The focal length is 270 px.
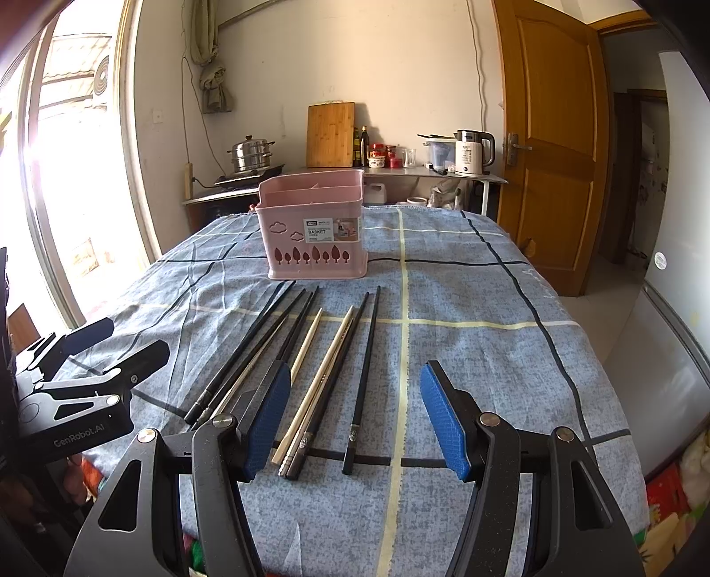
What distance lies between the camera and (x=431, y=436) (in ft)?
0.575

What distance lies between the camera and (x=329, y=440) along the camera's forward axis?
7.10 inches

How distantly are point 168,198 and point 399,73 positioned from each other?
1588 mm

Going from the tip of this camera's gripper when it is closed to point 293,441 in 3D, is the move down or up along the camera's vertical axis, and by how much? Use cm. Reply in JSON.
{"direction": "down", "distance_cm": 6.8}

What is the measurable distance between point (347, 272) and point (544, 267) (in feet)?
5.291

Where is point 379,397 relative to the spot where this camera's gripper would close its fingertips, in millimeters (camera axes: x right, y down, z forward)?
(20, 44, 82)

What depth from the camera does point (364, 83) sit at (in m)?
1.316

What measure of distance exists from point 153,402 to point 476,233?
59.8cm

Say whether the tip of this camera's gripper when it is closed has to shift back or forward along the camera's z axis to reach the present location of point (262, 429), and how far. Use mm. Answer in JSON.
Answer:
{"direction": "back", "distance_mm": 51}

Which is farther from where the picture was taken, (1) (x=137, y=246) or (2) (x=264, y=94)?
(2) (x=264, y=94)

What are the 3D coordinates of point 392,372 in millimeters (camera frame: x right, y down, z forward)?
(34, 65, 232)

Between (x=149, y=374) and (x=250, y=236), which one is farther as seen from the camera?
(x=250, y=236)

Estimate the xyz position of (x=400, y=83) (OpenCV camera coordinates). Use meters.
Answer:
(0.290, -1.326, 1.284)

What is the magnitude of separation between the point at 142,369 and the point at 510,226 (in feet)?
5.407

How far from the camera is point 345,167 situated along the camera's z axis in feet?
5.070

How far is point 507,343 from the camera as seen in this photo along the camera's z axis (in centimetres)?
24.7

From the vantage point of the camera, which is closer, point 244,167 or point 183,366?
point 183,366

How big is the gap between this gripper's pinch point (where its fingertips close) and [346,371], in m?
0.113

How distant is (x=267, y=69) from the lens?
1.298 metres

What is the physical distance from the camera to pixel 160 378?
8.94 inches

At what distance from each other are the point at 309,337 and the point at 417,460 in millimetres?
162

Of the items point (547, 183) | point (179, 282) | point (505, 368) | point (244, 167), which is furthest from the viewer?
point (244, 167)

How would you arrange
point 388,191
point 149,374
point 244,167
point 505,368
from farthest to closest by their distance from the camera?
point 388,191 → point 244,167 → point 505,368 → point 149,374

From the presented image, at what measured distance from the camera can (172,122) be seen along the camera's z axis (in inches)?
43.76

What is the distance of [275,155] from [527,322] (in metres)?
1.852

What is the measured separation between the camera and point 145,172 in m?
1.054

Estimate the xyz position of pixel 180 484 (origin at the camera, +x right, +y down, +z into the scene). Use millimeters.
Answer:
(-125, 135, 133)
